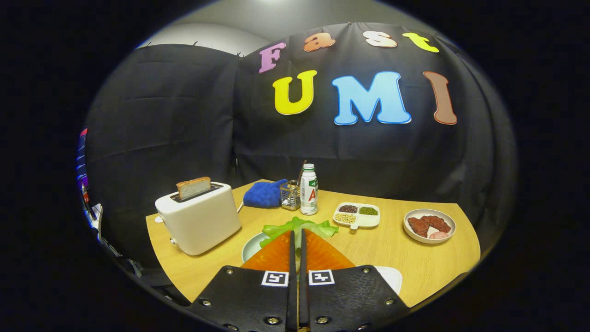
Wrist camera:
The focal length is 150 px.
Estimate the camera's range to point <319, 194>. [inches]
I'd estimate 28.3 inches.

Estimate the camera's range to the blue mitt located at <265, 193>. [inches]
I'd estimate 23.8 inches.

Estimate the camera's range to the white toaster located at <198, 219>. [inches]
I'd estimate 11.1 inches.

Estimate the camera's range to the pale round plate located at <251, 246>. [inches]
I'd estimate 12.9 inches.

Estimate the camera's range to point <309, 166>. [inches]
I'd estimate 20.1 inches.

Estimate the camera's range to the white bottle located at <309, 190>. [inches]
I'd estimate 20.1 inches.

